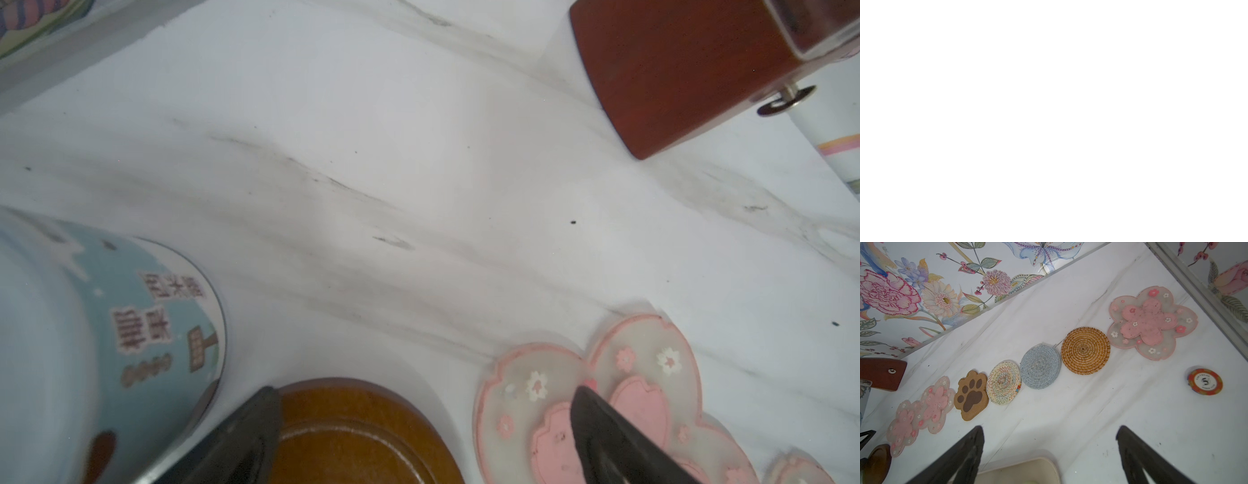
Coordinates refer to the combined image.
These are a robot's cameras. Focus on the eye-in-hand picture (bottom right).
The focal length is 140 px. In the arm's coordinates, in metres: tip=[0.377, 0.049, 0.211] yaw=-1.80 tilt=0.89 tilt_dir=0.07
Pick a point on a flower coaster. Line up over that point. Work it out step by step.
Flower coaster: pixel (1151, 322)
Spot straight below the gripper: (1081, 420)
Error right in the image ≈ 0.157 m
Error up in the image ≈ 0.171 m
Image right, in the arm's axes = (cos(yaw), sin(yaw)) = (cos(-1.80), sin(-1.80)) = (-0.227, -0.974)
Image up, in the arm's axes = (-sin(yaw), cos(yaw)) = (0.974, -0.227)
Move = error right · image right + error up · image up = 0.157 · (-0.227, -0.974) + 0.171 · (0.974, -0.227) = (0.131, -0.192) m
New position = tip + move = (0.377, 0.049) + (0.131, -0.192) = (0.508, -0.143) m
Distance to move = √(0.131² + (-0.192)²) = 0.232 m
Lined up to begin with (within 0.02 m)? 0.232 ≥ 0.02, so no
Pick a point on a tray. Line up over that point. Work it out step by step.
Tray: pixel (1020, 470)
Spot straight below the gripper: (1081, 420)
Error right in the image ≈ -0.131 m
Error up in the image ≈ -0.089 m
Image right, in the arm's axes = (cos(yaw), sin(yaw)) = (cos(-1.80), sin(-1.80)) = (-0.227, -0.974)
Image up, in the arm's axes = (-sin(yaw), cos(yaw)) = (0.974, -0.227)
Move = error right · image right + error up · image up = -0.131 · (-0.227, -0.974) + (-0.089) · (0.974, -0.227) = (-0.057, 0.148) m
New position = tip + move = (0.377, 0.049) + (-0.057, 0.148) = (0.320, 0.197) m
Distance to move = √((-0.057)² + 0.148²) = 0.159 m
Lined up to begin with (within 0.02 m)? 0.159 ≥ 0.02, so no
